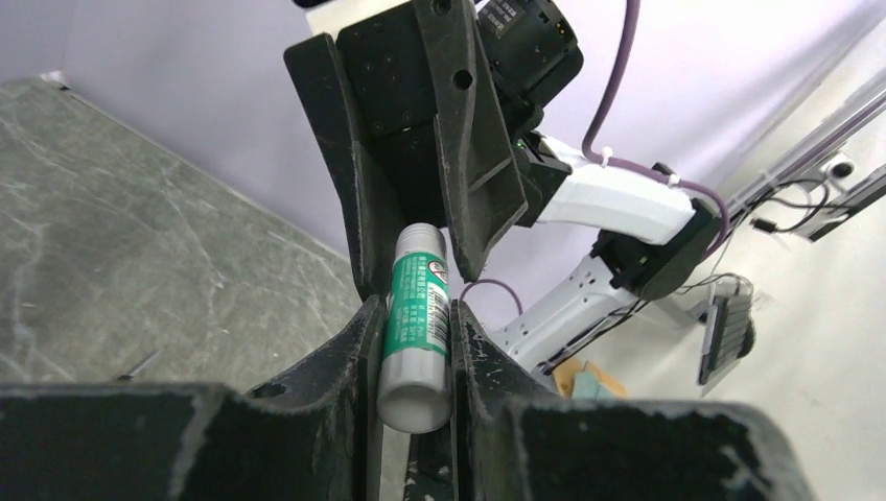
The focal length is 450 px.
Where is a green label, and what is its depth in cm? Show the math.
Position in the image: (419, 289)
Opposite edges: (390, 304), (449, 306)
Span in the image = √((449 − 390)² + (306 − 304)²) = 59 px
Physical span ≈ 1.7 cm
Distance = focal length × physical span ÷ span in the image = 450 × 1.7 ÷ 59 = 13.0 cm
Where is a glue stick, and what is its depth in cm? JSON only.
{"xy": [422, 258], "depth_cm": 15.1}
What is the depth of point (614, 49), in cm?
69.1
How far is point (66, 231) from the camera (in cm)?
52.0
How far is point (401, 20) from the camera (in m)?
0.194
